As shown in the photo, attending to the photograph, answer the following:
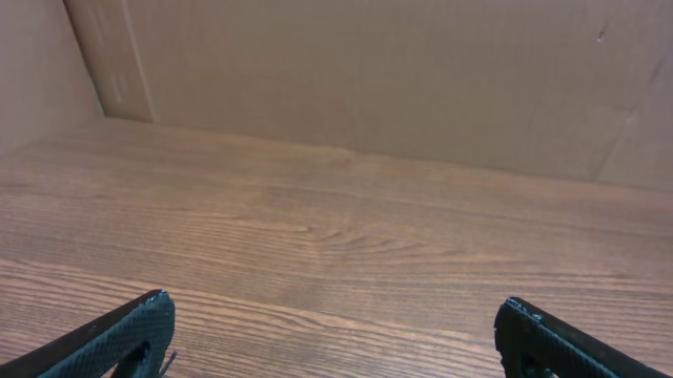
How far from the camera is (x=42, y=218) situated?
0.378 m

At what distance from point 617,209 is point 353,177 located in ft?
1.326

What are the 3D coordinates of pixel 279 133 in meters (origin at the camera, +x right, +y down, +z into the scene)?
(-0.105, -0.102, 0.620)

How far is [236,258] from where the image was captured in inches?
13.86

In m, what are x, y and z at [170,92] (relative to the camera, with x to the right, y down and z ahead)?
(-0.298, -0.174, 0.608)

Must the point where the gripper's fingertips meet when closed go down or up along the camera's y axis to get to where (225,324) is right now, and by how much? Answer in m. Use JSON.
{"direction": "down", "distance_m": 0.078}

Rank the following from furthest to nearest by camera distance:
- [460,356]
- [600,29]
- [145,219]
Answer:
[600,29] → [145,219] → [460,356]

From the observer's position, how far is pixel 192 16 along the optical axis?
20.93 inches

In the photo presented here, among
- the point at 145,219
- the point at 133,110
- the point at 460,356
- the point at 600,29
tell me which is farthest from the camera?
the point at 133,110

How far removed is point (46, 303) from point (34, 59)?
44.1 centimetres

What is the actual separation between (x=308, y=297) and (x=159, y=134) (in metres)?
0.458

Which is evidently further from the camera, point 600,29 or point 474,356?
point 600,29

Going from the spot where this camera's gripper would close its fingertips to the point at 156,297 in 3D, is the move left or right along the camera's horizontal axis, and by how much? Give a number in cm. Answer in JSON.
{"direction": "left", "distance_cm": 4.6}

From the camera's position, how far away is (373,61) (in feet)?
1.746

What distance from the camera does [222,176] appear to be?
496 millimetres

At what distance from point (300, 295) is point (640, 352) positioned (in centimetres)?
30.3

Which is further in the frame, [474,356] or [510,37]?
[510,37]

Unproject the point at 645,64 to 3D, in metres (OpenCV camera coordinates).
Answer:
(0.444, -0.181, 0.488)

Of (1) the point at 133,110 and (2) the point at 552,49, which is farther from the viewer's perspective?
(1) the point at 133,110

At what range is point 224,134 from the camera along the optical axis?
0.633 m

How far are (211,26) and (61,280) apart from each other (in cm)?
41.4

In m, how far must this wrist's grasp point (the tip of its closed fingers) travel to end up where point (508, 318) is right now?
0.047

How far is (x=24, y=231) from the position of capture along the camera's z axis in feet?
1.178

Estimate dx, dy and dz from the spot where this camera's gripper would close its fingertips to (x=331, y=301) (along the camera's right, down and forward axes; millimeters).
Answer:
(-4, 69, 219)

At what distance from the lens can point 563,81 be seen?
0.512 meters

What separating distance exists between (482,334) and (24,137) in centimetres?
68.8

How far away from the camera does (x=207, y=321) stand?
0.284 metres
